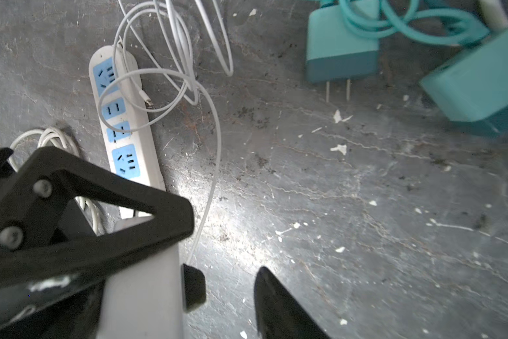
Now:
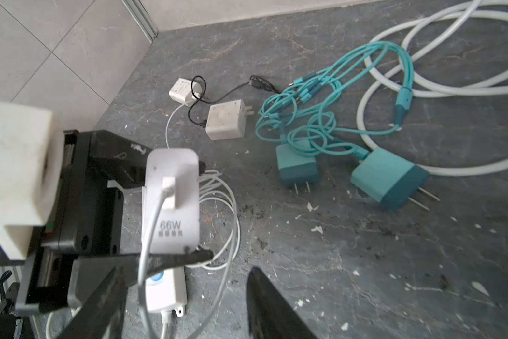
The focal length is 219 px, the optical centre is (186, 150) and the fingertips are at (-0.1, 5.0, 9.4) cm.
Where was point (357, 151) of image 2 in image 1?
[469, 36]
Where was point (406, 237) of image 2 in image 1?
[461, 169]
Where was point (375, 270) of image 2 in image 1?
[399, 203]
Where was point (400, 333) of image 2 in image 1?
[398, 260]
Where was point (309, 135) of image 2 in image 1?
out of view
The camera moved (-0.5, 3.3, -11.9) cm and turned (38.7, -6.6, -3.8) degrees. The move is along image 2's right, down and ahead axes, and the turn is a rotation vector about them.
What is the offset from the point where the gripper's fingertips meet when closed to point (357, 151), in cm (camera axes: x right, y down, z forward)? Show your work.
Same point in image 1: (469, 36)
Lens distortion: small
Without the rotation = (469, 36) rotated by (-38.7, 6.6, 3.8) degrees = (519, 209)
Parallax in x = 519 - 357 = 162 px
Pixels from centre = 519 - 186 = 333 px
Depth = (focal length * move right - pixels from centre * move ahead) / parallax = (219 * (-0.5) - 333 * (-11.9)) / 162 = (-109.5 - (-3962.7)) / 162 = 3853.2 / 162 = 23.8 cm
Right of the camera = (x - centre x) * depth / focal length = (357 - 186) * 23.8 / 219 = 18.6 cm
Down from the camera = (y - centre y) * depth / focal length = (151 - 150) * 23.8 / 219 = 0.1 cm
Offset = (right, down, depth) - fingertips = (18.6, 0.1, 23.8) - (-0.1, 5.0, 9.4) = (18.7, -4.9, 14.4) cm
Between the fingers? no
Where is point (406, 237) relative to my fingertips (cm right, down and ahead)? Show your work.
Same point in image 1: (461, 169)
Lens distortion: small
Without the rotation = (461, 169) rotated by (-38.7, 6.6, 3.8) degrees = (703, 433)
Parallax in x = 703 - 406 = 297 px
Pixels from centre = 703 - 186 = 517 px
Depth = (focal length * move right - pixels from centre * move ahead) / parallax = (219 * (-0.5) - 517 * (-11.9)) / 297 = (-109.5 - (-6152.3)) / 297 = 6042.8 / 297 = 20.3 cm
Right of the camera ~ 20.4 cm
Down from the camera ~ 7.6 cm
Offset = (right, down, depth) - fingertips = (20.4, 7.6, 20.3) - (-0.1, 5.0, 9.4) = (20.5, 2.6, 10.9) cm
Between the fingers? no
